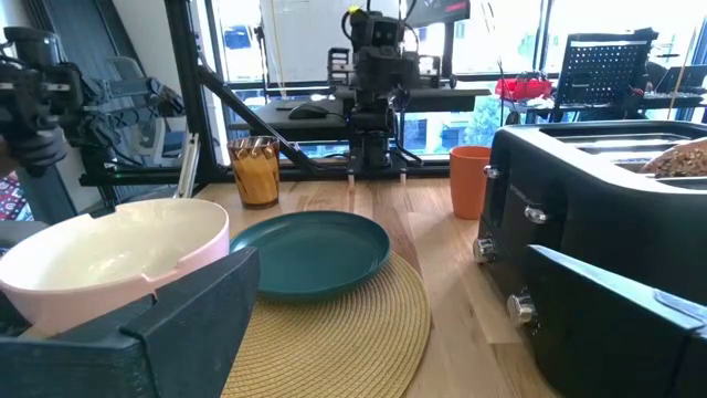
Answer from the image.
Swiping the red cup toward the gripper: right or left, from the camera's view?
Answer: left
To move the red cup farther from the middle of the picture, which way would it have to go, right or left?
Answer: right
